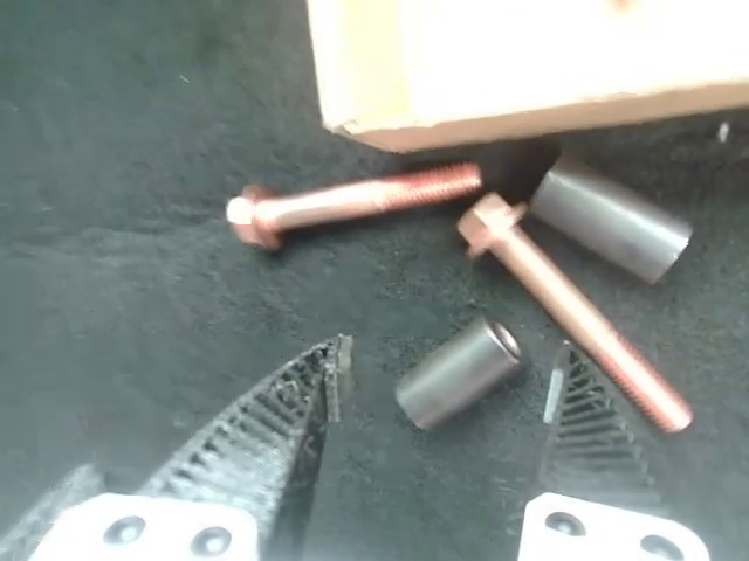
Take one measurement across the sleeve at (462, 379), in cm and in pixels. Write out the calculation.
Actual size ≈ 1.7 cm
Endpoints: (439, 346), (477, 400)
Size in the image = √((477 − 439)² + (400 − 346)²) = 66 px
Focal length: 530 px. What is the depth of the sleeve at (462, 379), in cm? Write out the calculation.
Depth = focal length × actual size / size in the image = 530 × 1.7 / 66 = 13.7 cm
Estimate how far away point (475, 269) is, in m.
0.162
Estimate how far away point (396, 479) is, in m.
0.180
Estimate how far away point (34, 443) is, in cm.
23.9
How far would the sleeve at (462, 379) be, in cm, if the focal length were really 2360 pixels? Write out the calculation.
Depth = focal length × actual size / size in the image = 2360 × 1.7 / 66 = 60.8 cm
